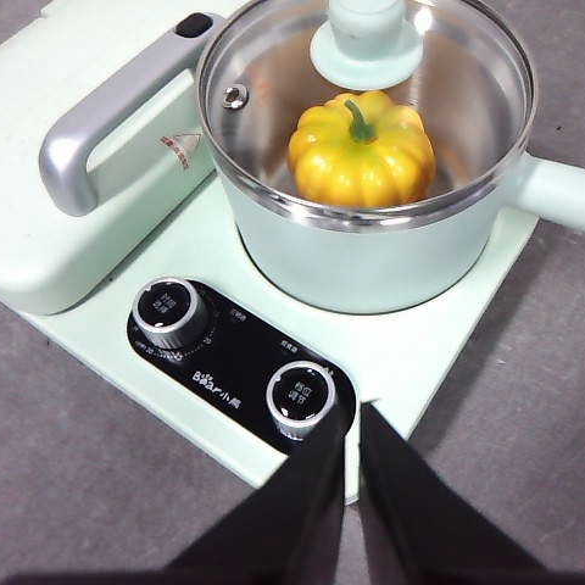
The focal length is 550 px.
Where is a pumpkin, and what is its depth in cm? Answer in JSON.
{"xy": [361, 151], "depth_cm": 28.6}
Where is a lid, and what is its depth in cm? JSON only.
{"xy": [367, 37], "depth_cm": 22.0}
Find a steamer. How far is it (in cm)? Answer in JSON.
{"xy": [365, 261], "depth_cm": 24.9}
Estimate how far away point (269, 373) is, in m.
0.281
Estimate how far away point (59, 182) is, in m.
0.274
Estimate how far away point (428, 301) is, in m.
0.303
